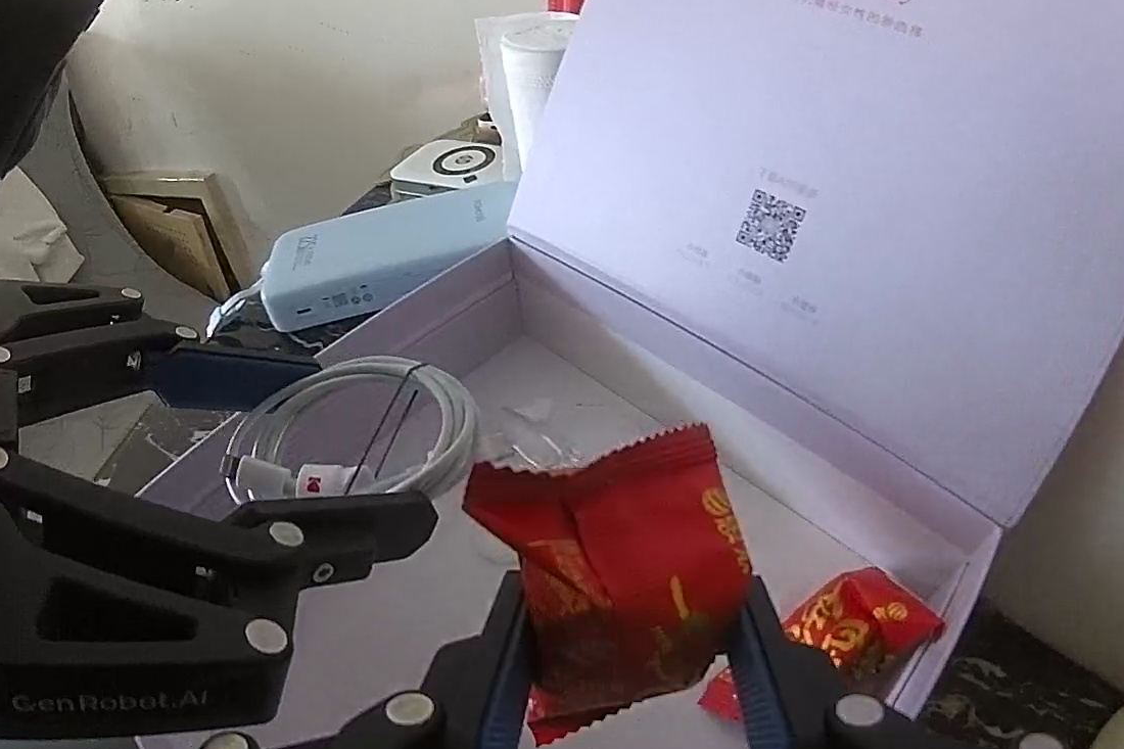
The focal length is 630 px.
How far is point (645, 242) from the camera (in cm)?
21.7
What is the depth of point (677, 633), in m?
0.097
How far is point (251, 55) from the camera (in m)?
0.495
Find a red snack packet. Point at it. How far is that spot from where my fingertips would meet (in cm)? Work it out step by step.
Where the fingertips would meet: at (634, 596), depth ≈ 12.9 cm
Red snack packet: at (636, 567), depth ≈ 9.7 cm
Ahead = object depth - fingertip depth = 9.7 - 12.9 = -3.2 cm
Right of the fingertips ≈ 0.0 cm
Down from the fingertips ≈ -1.4 cm
Straight-line distance = √(ahead² + right² + down²) = √((-3.2)² + 0.0² + (-1.4)²) = 3.5 cm
